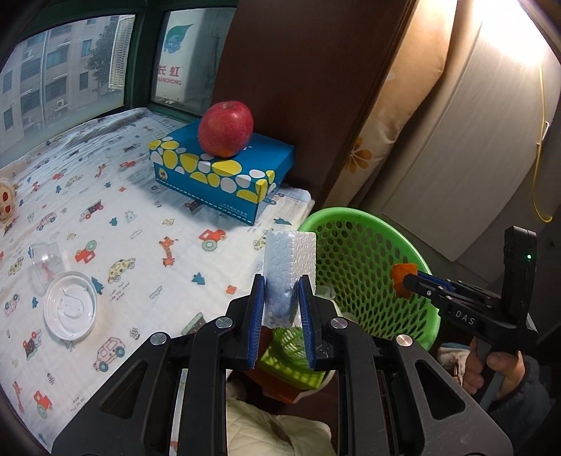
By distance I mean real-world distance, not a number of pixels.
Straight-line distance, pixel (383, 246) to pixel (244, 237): 10 inches.
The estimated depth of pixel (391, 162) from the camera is 28 inches.
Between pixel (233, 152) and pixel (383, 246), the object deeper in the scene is pixel (383, 246).
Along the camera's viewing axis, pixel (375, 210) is 28 inches out.
